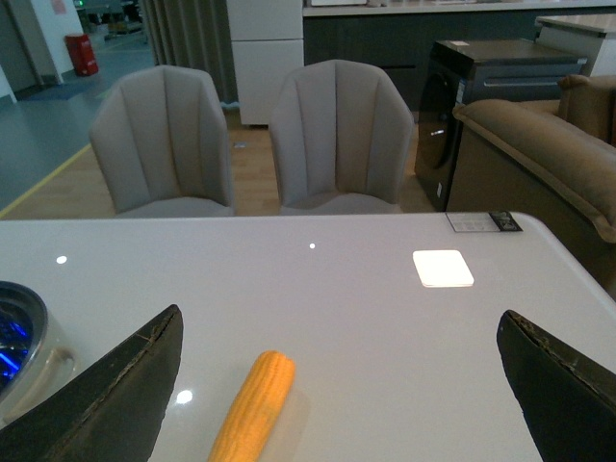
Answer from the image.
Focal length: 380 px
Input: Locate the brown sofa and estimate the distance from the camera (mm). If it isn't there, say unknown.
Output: <539, 164>, 1259 millimetres
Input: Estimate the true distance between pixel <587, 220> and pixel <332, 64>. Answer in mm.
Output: 874
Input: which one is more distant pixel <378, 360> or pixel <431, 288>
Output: pixel <431, 288>
